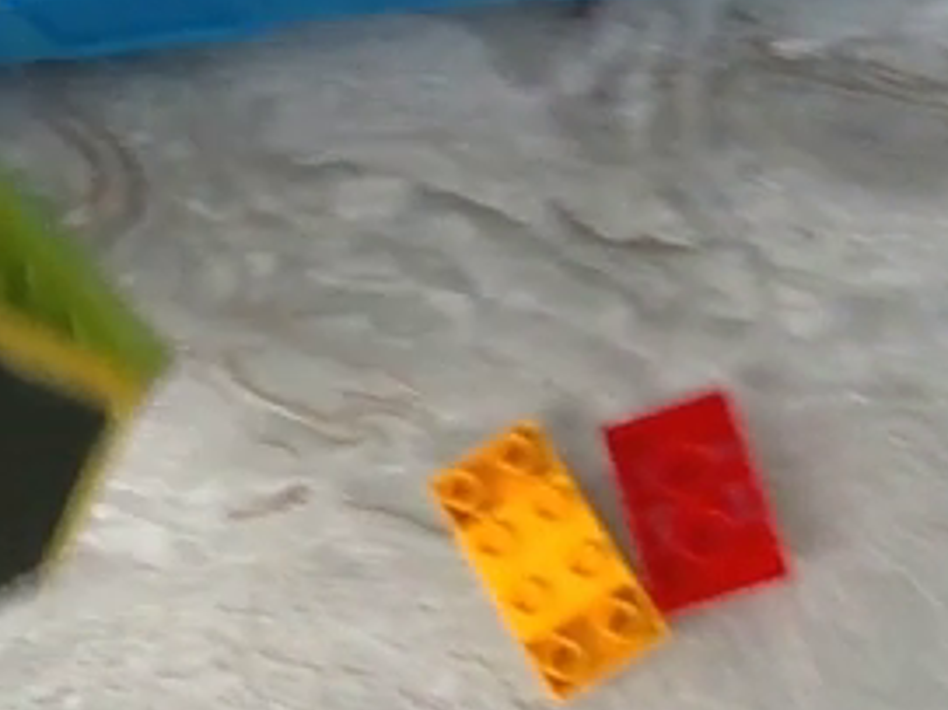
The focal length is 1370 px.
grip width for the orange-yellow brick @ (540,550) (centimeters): 3.1
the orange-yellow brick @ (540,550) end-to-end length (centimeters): 6.3
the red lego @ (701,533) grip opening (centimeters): 3.1
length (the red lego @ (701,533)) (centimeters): 4.5
